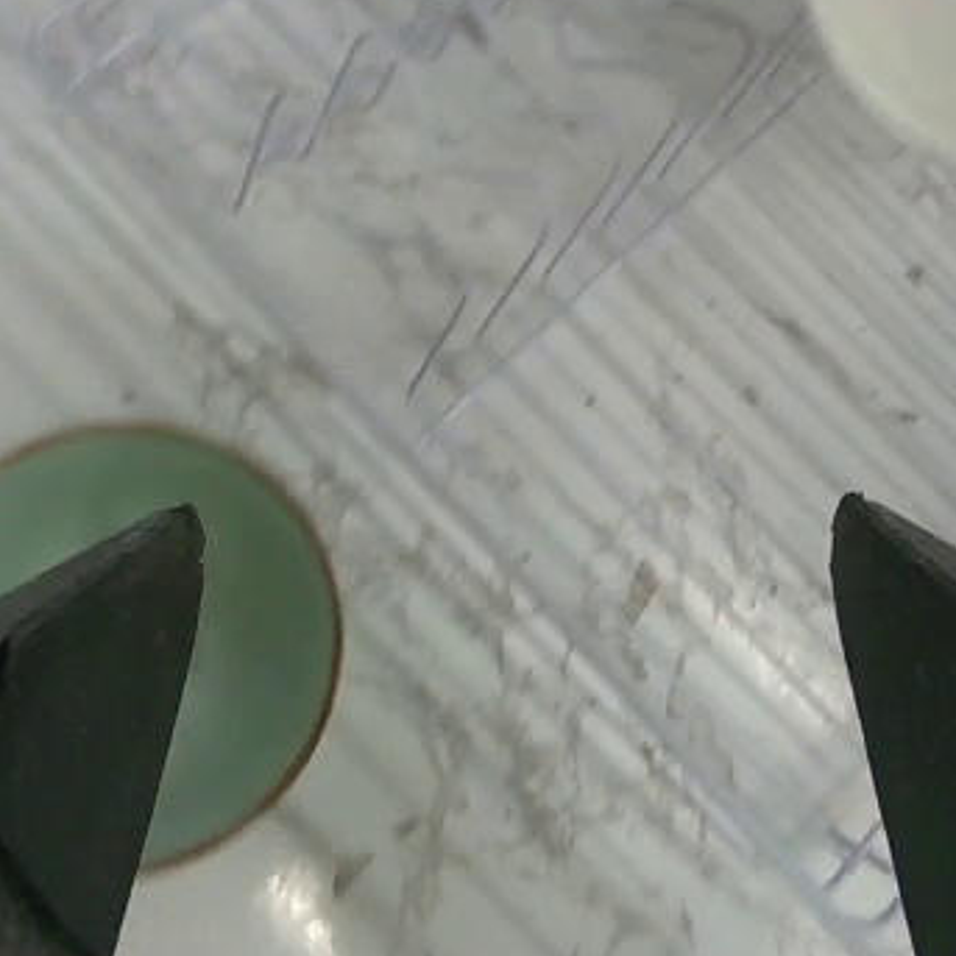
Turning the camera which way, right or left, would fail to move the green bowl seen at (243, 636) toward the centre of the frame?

right

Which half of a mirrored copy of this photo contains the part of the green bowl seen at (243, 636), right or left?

right

